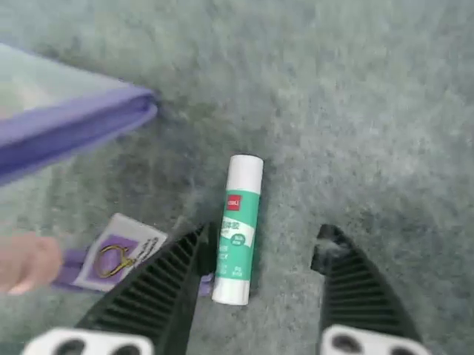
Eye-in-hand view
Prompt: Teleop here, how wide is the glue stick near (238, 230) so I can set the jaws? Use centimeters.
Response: 1.9 cm.

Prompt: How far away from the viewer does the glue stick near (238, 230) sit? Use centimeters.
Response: 18.0 cm.

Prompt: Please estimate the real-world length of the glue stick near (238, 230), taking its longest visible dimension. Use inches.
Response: 3.2 in.

